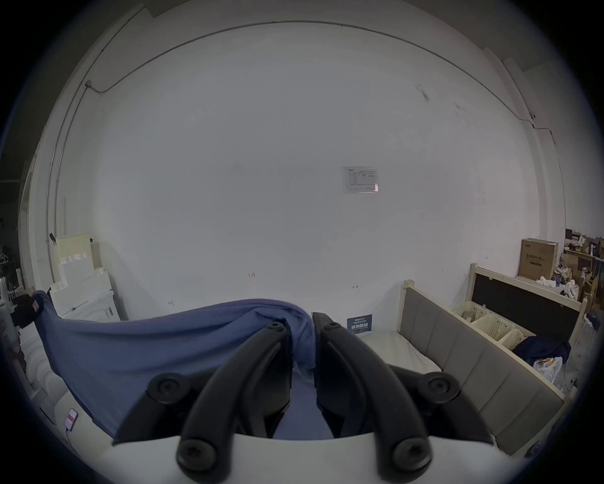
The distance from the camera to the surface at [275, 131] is 914 millimeters.
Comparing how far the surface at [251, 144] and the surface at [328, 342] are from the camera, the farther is the surface at [251, 144].
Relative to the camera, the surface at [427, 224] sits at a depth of 1021 millimeters.
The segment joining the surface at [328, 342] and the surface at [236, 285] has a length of 1030 millimeters.
